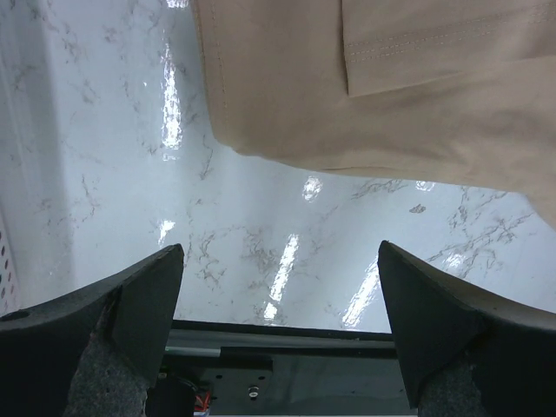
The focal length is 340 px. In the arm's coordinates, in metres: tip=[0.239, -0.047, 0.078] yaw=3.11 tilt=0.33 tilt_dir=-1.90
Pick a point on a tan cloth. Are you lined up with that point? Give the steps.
Tan cloth: at (433, 90)
Going straight down, the gripper lands at: (268, 178)
Gap right in the picture ≈ 0.091 m
Gap up in the picture ≈ 0.051 m
Picture right, in the arm's axes = (cos(yaw), sin(yaw)) = (cos(3.11), sin(3.11)) = (-1.000, 0.032)
Picture up, in the arm's axes = (-sin(yaw), cos(yaw)) = (-0.032, -1.000)
Move = gap right × picture right + gap up × picture up = 0.091 × (-1.000, 0.032) + 0.051 × (-0.032, -1.000) = (-0.093, -0.048) m
Goal = tip + move = (0.239, -0.047) + (-0.093, -0.048) = (0.146, -0.095) m
Distance to move = √((-0.093)² + (-0.048)²) = 0.105 m
Lined up (within 0.02 m)? 0.105 ≥ 0.02, so no
